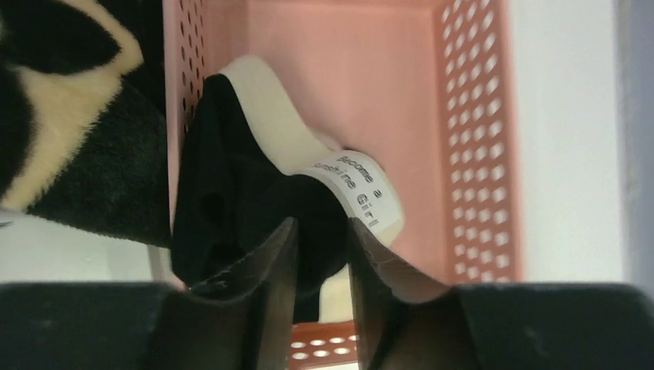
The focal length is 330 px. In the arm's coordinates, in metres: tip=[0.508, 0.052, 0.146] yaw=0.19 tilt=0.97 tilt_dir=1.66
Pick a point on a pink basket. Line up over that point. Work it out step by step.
Pink basket: pixel (391, 68)
Spot straight below the gripper: (313, 221)
Gap right in the image: about 0.076 m
Gap up in the image: about 0.127 m
Image right, in the arm's axes = (cos(yaw), sin(yaw)) = (cos(0.19), sin(0.19)) = (0.982, 0.189)
Image up, in the arm's axes = (-sin(yaw), cos(yaw)) = (-0.189, 0.982)
Move = gap right * image right + gap up * image up = 0.076 * (0.982, 0.189) + 0.127 * (-0.189, 0.982) = (0.051, 0.139) m
New position = tip + move = (0.508, 0.052) + (0.051, 0.139) = (0.559, 0.191) m
Distance to move = sqrt(0.051^2 + 0.139^2) = 0.148 m
Lined up before moving (within 0.02 m)? 0.148 >= 0.02, so no
